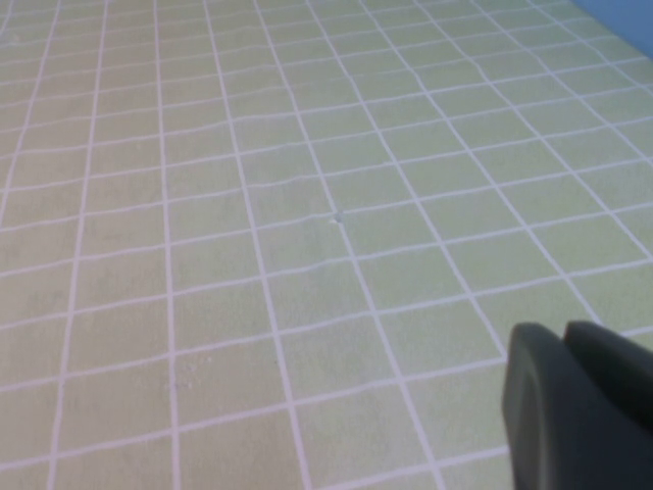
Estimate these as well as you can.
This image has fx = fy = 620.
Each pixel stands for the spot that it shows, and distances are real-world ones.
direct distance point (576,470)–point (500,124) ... 37.6cm.
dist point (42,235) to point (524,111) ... 31.7cm.
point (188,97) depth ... 46.4cm.
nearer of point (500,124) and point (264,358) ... Point (264,358).
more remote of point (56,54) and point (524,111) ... Point (56,54).
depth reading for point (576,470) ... 6.8cm.
